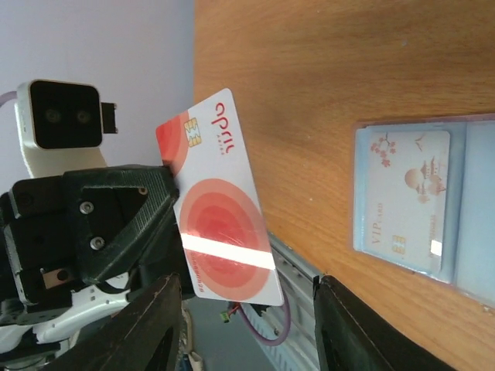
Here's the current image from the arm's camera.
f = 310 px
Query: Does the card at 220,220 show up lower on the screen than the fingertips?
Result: no
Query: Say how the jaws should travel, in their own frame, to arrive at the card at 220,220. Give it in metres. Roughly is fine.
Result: 0.01 m left, 0.00 m up and 0.04 m forward
